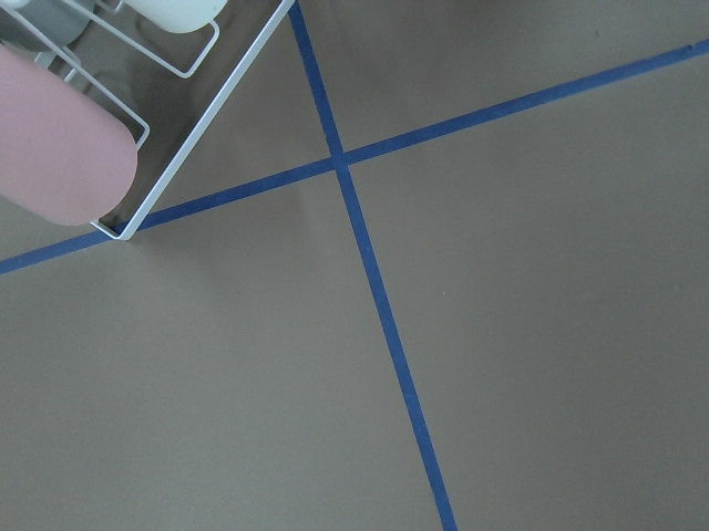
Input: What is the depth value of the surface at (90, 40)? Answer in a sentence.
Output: It's roughly 38.6 cm from the lens.
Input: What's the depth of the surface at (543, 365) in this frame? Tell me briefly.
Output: Approximately 37.2 cm.
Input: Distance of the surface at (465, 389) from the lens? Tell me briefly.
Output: Looks like 37.4 cm.
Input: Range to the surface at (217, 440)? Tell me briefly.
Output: Roughly 38.3 cm.
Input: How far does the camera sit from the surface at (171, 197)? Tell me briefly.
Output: Roughly 38.5 cm.
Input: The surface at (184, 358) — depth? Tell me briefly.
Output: Around 38.4 cm.
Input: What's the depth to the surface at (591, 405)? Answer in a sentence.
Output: The surface at (591, 405) sits about 37.0 cm away.
